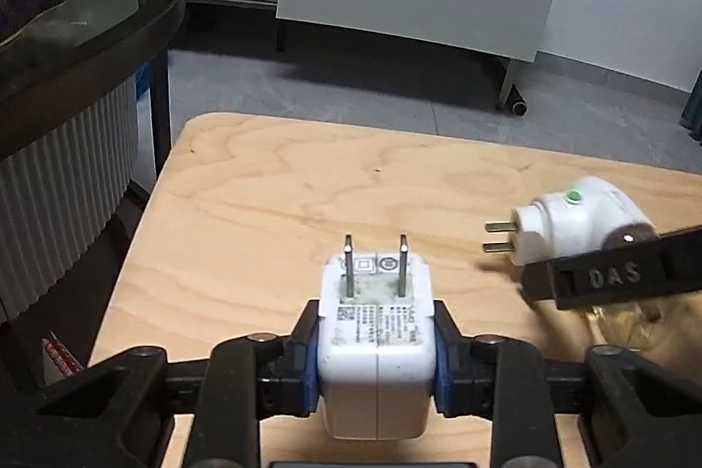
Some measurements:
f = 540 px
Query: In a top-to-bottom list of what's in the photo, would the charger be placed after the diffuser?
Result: yes
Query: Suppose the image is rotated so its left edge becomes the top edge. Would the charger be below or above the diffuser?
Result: above
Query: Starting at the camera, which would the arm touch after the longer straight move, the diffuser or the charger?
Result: the diffuser
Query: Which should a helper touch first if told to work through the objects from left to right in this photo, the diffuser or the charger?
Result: the charger
